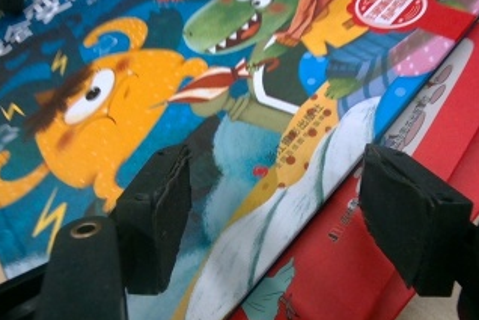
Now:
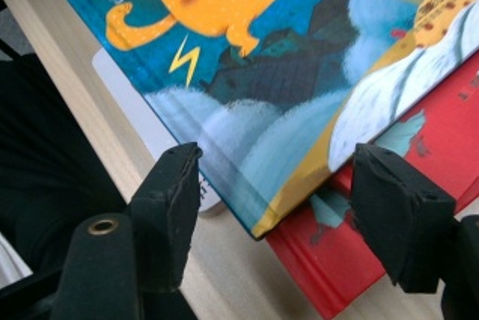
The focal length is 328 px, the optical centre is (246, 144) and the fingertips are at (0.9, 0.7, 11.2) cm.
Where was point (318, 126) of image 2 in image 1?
[174, 299]
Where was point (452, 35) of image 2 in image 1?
[314, 169]
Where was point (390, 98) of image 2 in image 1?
[249, 257]
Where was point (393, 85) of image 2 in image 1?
[253, 238]
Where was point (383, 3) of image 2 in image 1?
[247, 135]
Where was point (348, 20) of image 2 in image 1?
[212, 158]
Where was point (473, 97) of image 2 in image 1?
[344, 236]
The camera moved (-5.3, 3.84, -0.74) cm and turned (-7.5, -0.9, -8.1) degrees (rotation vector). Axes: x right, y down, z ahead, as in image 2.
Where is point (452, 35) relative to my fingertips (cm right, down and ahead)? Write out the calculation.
Match in image 1: (314, 169)
Lens distortion: small
With the camera's turn undone = (314, 169) rotated by (7.5, 0.9, 8.1) degrees = (318, 136)
Shift in x = 318 - 452 = -134 px
Pixels from centre = 318 - 246 = 72 px
Depth = (focal length * move right - pixels from centre * move ahead) / shift = (328 * (-5.3) - 72 * (-0.74)) / (-134) = (-1738.4 - (-53.28)) / (-134) = -1685.12 / (-134) = 12.6 cm
Right of the camera = (x - centre x) * depth / focal length = (452 - 246) * 12.6 / 328 = 7.9 cm
Down from the camera = (y - centre y) * depth / focal length = (35 - 144) * 12.6 / 328 = -4.2 cm
Offset = (right, down, depth) - fingertips = (7.9, -4.2, 12.6) - (0.9, 0.7, 11.2) = (7.0, -4.9, 1.4) cm
Would the fingertips close on that exact spot? no
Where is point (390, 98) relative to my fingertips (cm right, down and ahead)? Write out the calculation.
Match in image 1: (249, 257)
Lens distortion: small
With the camera's turn undone = (249, 257) rotated by (7.5, 0.9, 8.1) degrees = (242, 211)
Shift in x = 242 - 390 = -148 px
Pixels from centre = 242 - 246 = -4 px
Depth = (focal length * move right - pixels from centre * move ahead) / shift = (328 * (-5.3) - (-4) * (-0.74)) / (-148) = (-1738.4 - 2.96) / (-148) = -1741.36 / (-148) = 11.8 cm
Right of the camera = (x - centre x) * depth / focal length = (390 - 246) * 11.8 / 328 = 5.2 cm
Down from the camera = (y - centre y) * depth / focal length = (98 - 144) * 11.8 / 328 = -1.7 cm
Offset = (right, down, depth) - fingertips = (5.2, -1.7, 11.8) - (0.9, 0.7, 11.2) = (4.3, -2.4, 0.6) cm
Would the fingertips close on that exact spot? no
